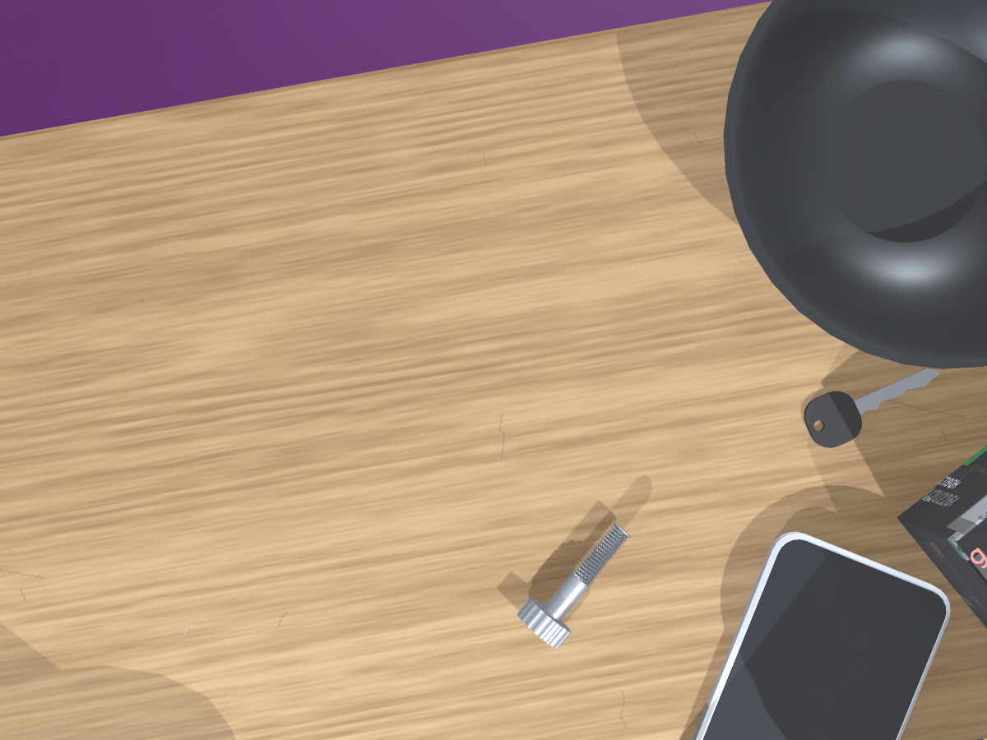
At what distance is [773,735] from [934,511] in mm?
101

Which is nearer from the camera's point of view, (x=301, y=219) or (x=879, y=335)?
(x=879, y=335)

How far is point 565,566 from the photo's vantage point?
22.71 inches

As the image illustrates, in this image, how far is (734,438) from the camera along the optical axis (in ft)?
1.890

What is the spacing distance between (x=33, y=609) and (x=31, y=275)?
0.123 meters

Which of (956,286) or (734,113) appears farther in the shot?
(956,286)

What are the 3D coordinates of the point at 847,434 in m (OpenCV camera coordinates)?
(0.129, 0.024, 0.573)

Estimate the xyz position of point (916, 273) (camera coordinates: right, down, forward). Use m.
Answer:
(0.153, -0.035, 0.568)

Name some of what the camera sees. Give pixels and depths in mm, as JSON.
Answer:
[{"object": "key", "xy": [849, 411], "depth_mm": 573}]

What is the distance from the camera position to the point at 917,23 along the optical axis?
0.560 metres

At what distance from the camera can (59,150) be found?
0.574 metres

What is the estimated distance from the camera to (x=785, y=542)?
0.569 meters

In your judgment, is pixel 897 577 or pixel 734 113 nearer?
pixel 734 113

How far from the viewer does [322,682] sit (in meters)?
0.578

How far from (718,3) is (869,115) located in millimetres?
762

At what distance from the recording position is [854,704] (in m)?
0.570

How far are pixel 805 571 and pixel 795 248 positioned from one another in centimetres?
11.7

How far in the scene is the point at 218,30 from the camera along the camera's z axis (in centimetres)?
130.0
